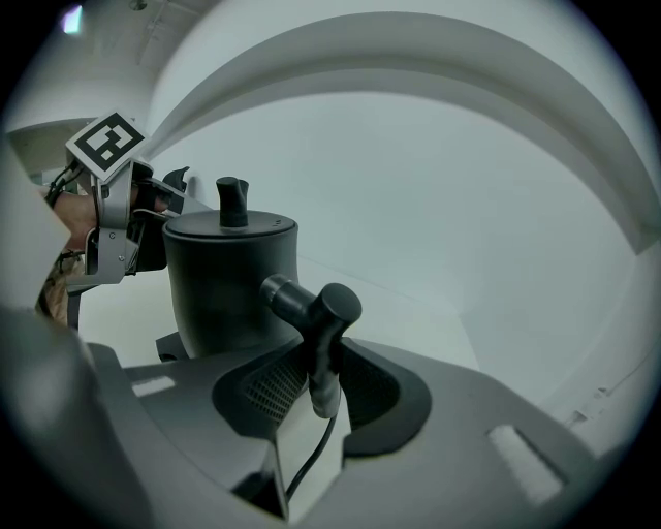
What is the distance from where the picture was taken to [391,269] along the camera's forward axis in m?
0.43

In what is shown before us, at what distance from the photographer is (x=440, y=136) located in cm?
27.8

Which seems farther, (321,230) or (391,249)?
(321,230)

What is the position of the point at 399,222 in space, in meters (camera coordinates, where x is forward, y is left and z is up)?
(0.391, -0.190, 0.104)

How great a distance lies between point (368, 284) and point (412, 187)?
0.30m

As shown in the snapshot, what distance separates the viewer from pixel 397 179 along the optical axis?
36.0cm

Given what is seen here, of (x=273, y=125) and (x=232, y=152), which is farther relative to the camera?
(x=232, y=152)

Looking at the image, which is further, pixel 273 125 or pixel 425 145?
pixel 273 125

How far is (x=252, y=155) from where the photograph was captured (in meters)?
0.52

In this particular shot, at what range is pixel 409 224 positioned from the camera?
1.251ft

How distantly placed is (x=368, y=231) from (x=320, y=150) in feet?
0.94

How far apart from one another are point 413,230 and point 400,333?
0.26 meters

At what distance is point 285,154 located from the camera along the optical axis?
0.47 metres

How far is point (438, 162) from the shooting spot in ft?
0.99

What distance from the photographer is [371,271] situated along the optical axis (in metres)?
0.46

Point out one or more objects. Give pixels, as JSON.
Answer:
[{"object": "handle", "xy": [310, 309]}, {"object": "knob", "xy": [231, 199]}]

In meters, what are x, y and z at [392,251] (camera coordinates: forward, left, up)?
(0.420, -0.182, 0.028)

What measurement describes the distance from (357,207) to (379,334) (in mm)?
330
